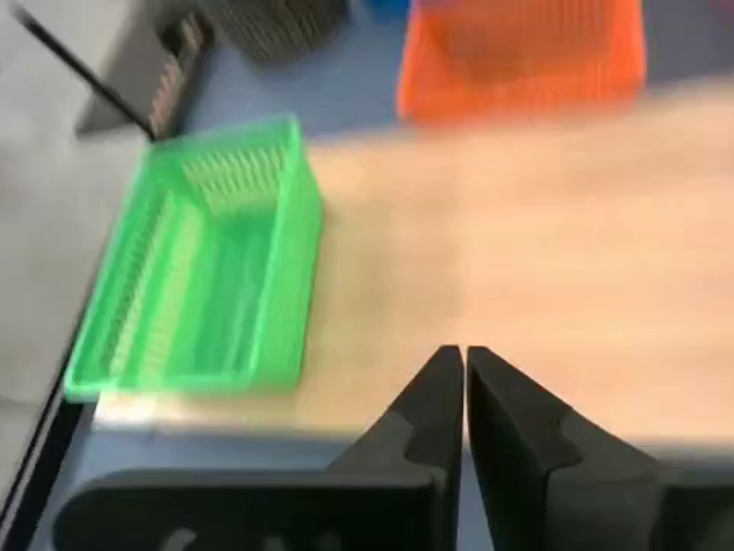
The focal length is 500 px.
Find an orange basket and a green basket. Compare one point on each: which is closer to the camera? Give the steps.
Orange basket: pixel (503, 55), depth ≈ 38.1 cm
Green basket: pixel (198, 306), depth ≈ 33.1 cm
Compare the depths: 33.1 < 38.1
Closer: green basket
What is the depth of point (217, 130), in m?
0.449
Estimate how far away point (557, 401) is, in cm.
7.7
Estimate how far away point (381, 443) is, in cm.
6.3
